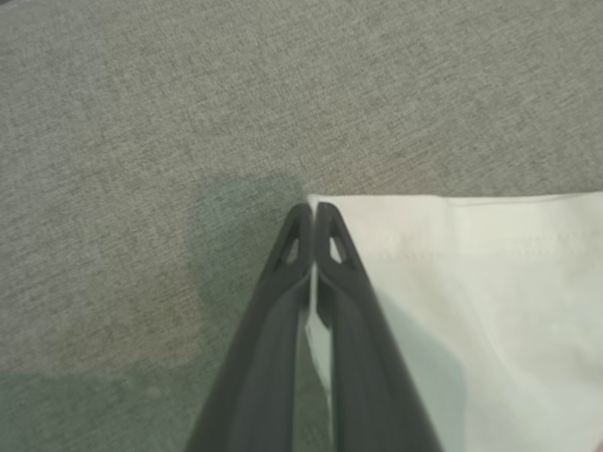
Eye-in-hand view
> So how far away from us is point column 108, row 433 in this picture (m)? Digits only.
0.113
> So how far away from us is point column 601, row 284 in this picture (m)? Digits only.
0.131
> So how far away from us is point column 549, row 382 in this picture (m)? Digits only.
0.122
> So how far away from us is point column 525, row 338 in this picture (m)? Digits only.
0.126
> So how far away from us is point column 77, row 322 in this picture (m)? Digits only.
0.114
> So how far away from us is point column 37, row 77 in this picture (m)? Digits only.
0.124
